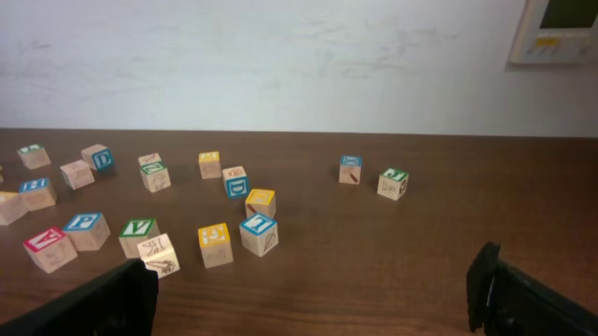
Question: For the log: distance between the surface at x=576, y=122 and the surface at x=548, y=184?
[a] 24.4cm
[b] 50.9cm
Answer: [a] 24.4cm

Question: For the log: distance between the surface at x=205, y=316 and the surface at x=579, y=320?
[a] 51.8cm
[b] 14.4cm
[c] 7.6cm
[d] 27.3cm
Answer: [d] 27.3cm

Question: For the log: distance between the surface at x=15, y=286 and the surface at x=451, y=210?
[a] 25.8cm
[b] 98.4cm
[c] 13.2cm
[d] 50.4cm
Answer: [d] 50.4cm

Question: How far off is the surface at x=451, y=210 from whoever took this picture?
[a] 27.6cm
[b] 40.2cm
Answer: [b] 40.2cm

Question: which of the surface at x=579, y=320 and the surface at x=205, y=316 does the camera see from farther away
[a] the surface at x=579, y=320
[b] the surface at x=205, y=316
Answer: [b] the surface at x=205, y=316

